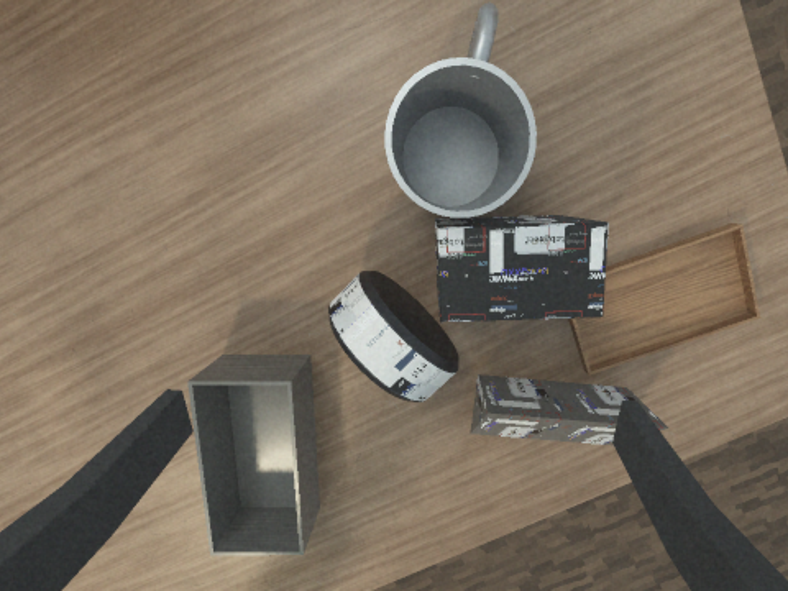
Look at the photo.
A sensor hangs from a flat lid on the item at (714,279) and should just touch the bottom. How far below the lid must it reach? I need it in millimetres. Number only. 9
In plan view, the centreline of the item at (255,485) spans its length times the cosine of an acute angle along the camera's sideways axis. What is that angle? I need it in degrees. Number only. 89
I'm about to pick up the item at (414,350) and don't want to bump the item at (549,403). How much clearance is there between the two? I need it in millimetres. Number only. 30
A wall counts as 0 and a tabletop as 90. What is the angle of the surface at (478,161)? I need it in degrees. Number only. 90
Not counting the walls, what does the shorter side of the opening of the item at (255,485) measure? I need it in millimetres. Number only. 59
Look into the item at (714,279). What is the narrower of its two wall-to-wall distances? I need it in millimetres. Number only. 65
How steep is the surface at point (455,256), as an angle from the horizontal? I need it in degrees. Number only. 0
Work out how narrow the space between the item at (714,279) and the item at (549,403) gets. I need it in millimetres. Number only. 12
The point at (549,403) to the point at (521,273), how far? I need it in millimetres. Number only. 111
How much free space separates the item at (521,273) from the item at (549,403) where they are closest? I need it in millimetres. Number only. 66
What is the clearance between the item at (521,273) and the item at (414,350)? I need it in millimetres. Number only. 15
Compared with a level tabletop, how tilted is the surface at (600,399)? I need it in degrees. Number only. 90
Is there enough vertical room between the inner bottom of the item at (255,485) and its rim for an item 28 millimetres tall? yes
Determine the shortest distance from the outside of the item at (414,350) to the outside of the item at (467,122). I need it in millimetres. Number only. 51
